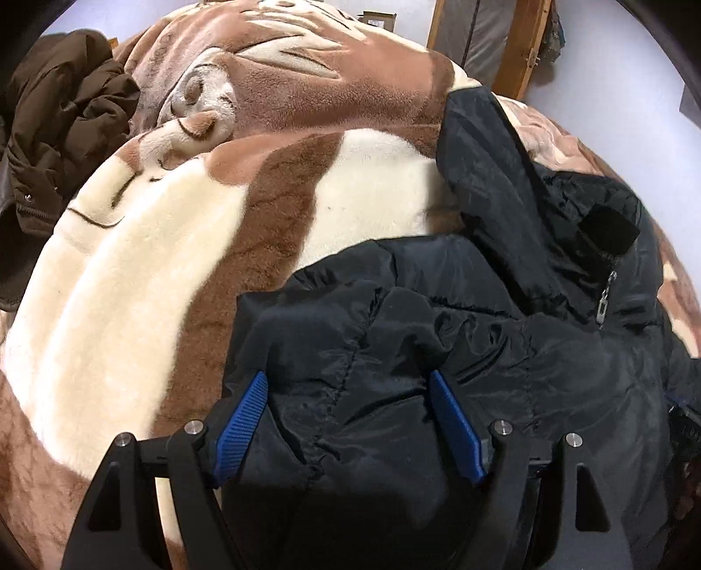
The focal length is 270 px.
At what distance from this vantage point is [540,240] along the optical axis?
5.72 inches

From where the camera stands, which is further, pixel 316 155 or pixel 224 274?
pixel 316 155

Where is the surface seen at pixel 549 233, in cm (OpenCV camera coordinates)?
(14.5, -4.8, 14.7)

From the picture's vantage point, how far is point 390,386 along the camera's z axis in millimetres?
105

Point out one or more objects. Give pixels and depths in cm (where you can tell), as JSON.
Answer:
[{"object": "wooden door", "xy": [517, 39]}, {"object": "brown coat", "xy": [57, 131]}, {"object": "black puffer jacket", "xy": [503, 333], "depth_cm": 11.9}]

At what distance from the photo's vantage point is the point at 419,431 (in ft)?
0.309

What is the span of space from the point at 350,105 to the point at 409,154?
4.52 inches

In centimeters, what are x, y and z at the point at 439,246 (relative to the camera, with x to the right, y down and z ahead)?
(5.4, -3.2, 14.7)

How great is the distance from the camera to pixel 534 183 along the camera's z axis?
0.153 metres

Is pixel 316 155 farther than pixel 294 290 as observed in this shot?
Yes

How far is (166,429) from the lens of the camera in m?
0.106

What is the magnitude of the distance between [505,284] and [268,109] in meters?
0.319

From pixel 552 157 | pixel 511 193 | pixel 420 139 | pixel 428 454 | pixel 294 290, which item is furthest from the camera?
pixel 552 157

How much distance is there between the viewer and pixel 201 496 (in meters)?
0.044

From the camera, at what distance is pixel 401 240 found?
15.2 cm

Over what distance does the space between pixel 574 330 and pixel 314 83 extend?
362mm

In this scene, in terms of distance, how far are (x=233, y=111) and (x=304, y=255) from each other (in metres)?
0.230

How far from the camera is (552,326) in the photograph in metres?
0.116
